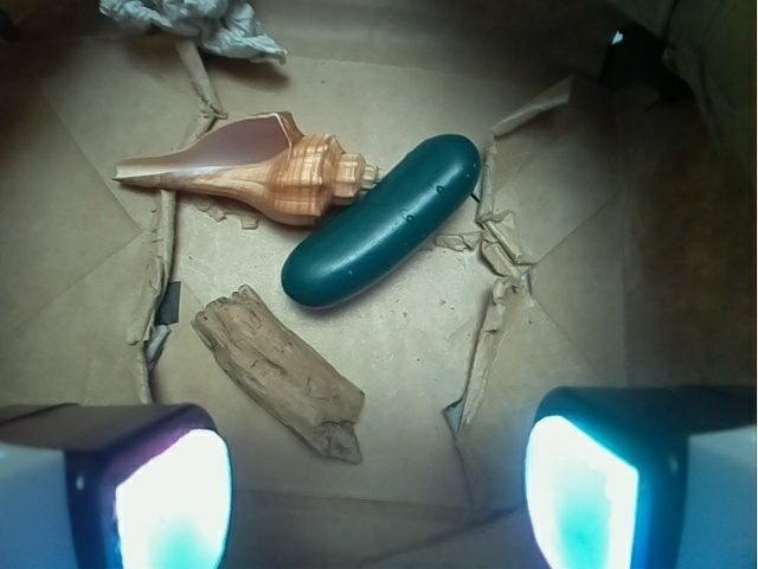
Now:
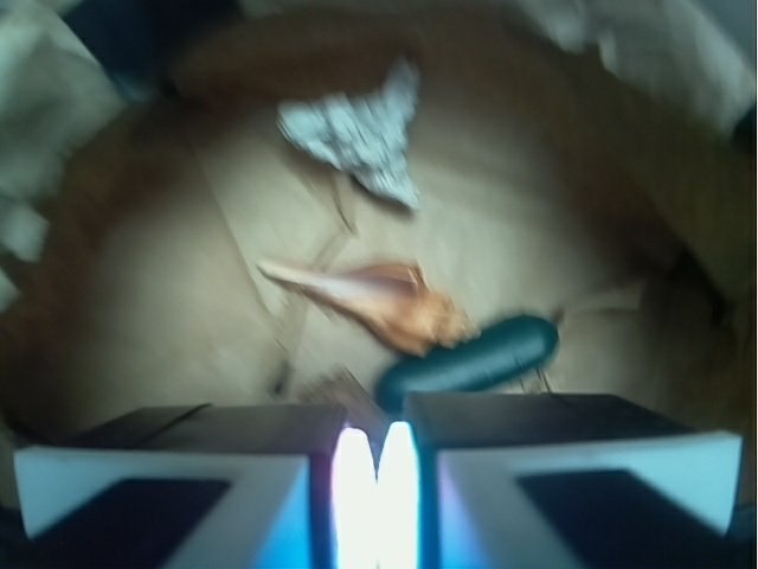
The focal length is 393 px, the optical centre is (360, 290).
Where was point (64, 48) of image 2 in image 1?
out of view
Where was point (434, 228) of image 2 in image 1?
[312, 88]
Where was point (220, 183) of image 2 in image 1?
[64, 102]
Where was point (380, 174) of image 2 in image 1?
[225, 28]
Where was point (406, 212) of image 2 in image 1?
[275, 75]
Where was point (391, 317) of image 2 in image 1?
[267, 176]
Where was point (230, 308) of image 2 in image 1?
[92, 231]
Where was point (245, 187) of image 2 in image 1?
[90, 99]
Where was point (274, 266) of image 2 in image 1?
[129, 169]
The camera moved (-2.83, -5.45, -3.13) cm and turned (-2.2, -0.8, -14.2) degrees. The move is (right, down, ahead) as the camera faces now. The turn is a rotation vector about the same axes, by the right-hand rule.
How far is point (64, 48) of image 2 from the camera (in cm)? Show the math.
In image 1: out of view, so can't triangulate
Depth: about 8.0 cm
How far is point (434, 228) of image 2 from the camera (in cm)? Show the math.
In image 1: (312, 88)
Lens distortion: small
Corrected for the turn = (312, 88) rotated by (2.2, 0.8, 14.2) degrees = (370, 64)
Disparity in y = 64 - 228 = -164 px
Pixels from centre = 64 - 290 = -226 px
Depth = (focal length * move down - pixels from centre * move ahead) / disparity = (393 * (-5.45) - (-226) * (-3.13)) / (-164) = (-2141.85 - 707.38) / (-164) = -2849.23 / (-164) = 17.4 cm
